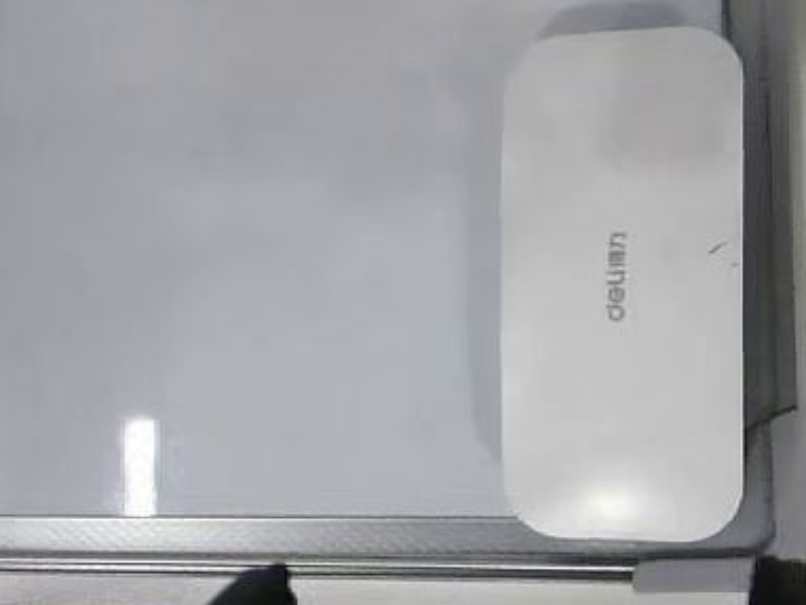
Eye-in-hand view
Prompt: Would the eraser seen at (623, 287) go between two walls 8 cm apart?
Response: Yes

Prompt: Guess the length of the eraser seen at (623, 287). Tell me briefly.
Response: 12.9 cm or so.

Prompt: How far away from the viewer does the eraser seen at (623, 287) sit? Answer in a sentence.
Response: That's 25.3 cm.

